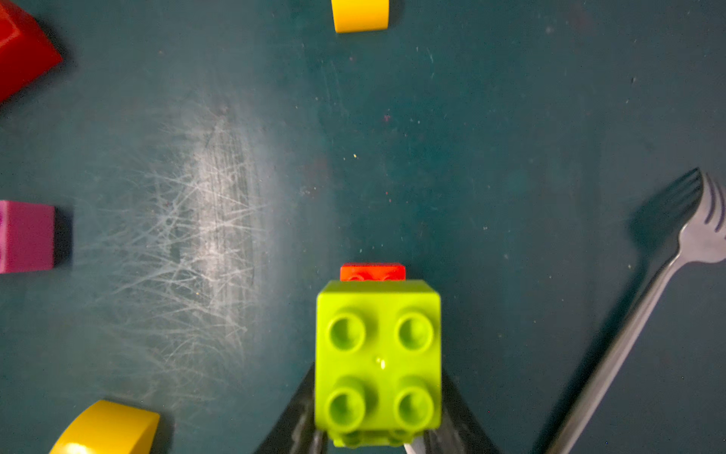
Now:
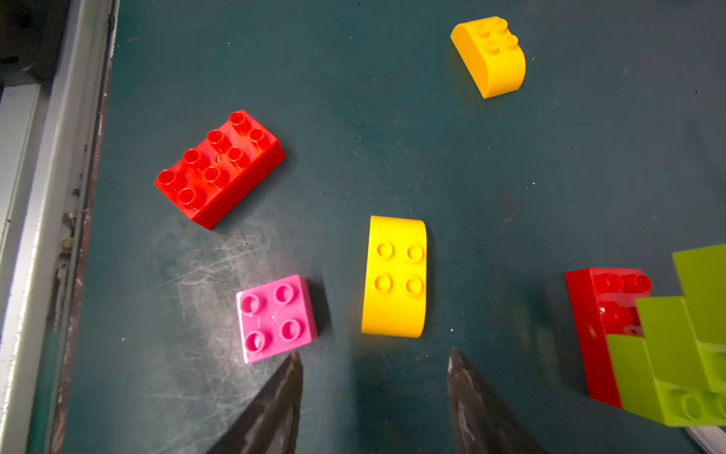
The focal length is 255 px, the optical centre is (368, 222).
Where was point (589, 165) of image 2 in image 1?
[435, 148]
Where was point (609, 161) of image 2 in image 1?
[463, 148]
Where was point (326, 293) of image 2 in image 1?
[74, 223]
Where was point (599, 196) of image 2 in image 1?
[429, 188]
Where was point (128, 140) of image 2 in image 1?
out of view
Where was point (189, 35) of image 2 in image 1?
out of view
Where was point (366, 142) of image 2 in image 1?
[168, 61]
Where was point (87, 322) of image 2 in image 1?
out of view
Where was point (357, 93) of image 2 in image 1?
out of view
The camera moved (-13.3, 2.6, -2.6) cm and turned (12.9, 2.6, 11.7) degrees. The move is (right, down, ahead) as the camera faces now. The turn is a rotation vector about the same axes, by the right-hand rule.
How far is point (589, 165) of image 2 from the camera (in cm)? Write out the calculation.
Same point in image 1: (435, 148)
Lens distortion: small
Corrected for the turn = (435, 148) rotated by (-12.9, -2.6, -11.7) degrees = (410, 197)
Parallax in x = 410 - 589 = -179 px
Pixels from centre = 410 - 368 = 42 px
Depth = (focal length · move right - pixels from centre · move ahead) / parallax = (255 · (-13.3) - 42 · (-2.6)) / (-179) = (-3391.5 - (-109.2)) / (-179) = -3282.3 / (-179) = 18.3 cm
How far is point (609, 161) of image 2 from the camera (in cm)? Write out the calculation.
Same point in image 1: (463, 148)
Lens distortion: small
Corrected for the turn = (463, 148) rotated by (-12.9, -2.6, -11.7) degrees = (436, 192)
Parallax in x = 436 - 609 = -173 px
Pixels from centre = 436 - 368 = 68 px
Depth = (focal length · move right - pixels from centre · move ahead) / parallax = (255 · (-13.3) - 68 · (-2.6)) / (-173) = (-3391.5 - (-176.8)) / (-173) = -3214.7 / (-173) = 18.6 cm
